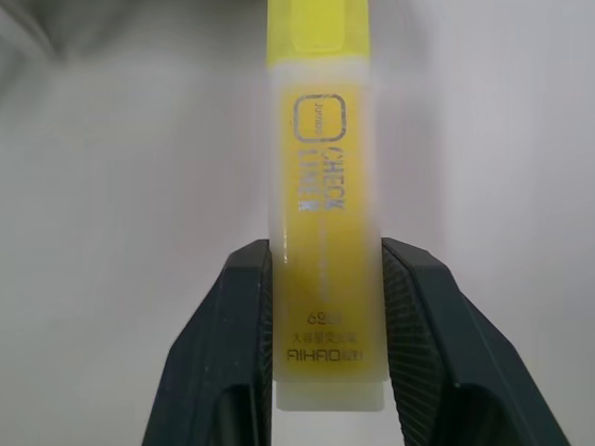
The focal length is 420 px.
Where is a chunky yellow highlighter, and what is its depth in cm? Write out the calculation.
Location: (323, 169)
Opposite edges: (274, 184), (370, 182)
Apparent size = √((370 - 274)² + (184 - 182)²) = 96 px
Physical size ≈ 2.0 cm
Depth = focal length × physical size / apparent size = 420 × 2.0 / 96 = 8.8 cm
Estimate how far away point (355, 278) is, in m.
0.085
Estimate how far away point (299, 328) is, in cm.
8.6
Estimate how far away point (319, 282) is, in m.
0.086
